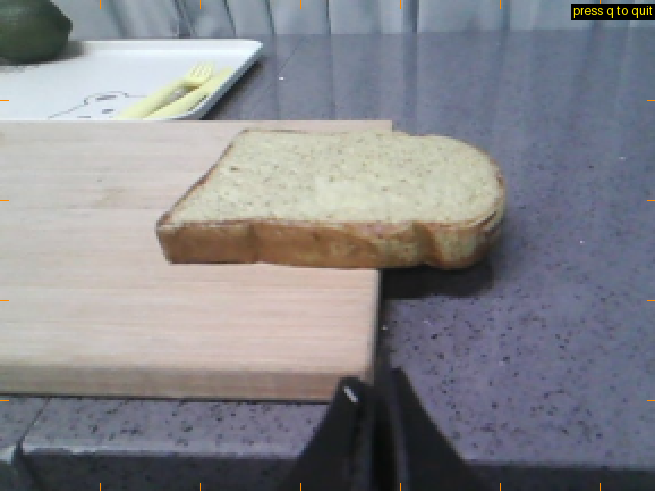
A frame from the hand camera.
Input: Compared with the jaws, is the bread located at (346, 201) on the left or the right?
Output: left
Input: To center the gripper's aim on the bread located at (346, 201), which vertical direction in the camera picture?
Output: up
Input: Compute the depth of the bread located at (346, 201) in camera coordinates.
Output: approx. 24.2 centimeters
